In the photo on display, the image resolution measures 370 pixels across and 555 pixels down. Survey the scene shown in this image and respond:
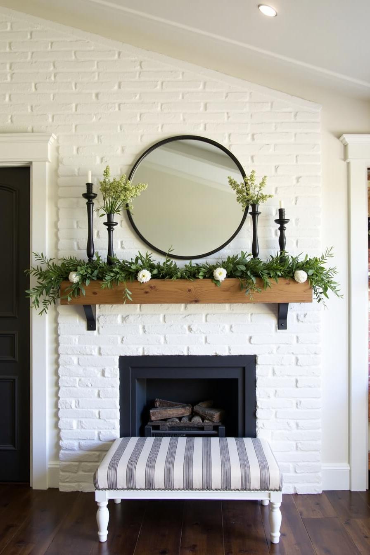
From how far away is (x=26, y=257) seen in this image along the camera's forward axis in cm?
274

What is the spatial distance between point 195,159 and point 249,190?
393 mm

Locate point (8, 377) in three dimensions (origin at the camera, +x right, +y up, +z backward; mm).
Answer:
(-1098, -622, -2734)

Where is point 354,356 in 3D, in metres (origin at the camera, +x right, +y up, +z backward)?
(1.02, -0.47, -2.63)

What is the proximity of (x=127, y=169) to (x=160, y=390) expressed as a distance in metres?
1.41

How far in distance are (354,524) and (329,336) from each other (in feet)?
3.26

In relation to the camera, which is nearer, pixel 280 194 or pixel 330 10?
pixel 330 10

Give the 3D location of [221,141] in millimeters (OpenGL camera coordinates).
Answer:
(219, 816, -2631)

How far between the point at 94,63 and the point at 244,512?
271cm

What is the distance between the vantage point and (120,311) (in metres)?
2.63

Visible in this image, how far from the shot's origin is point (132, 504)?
8.08 ft

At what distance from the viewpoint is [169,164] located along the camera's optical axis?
262 centimetres

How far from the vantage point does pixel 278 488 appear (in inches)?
82.5

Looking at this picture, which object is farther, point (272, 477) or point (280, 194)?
point (280, 194)

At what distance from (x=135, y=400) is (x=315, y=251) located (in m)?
1.40

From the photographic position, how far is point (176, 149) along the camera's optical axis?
8.59 feet

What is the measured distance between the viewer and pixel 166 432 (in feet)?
8.64

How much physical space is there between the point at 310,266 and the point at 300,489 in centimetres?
133

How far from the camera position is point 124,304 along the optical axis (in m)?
2.63

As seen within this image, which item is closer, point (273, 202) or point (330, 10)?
point (330, 10)

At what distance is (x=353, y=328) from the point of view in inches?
103
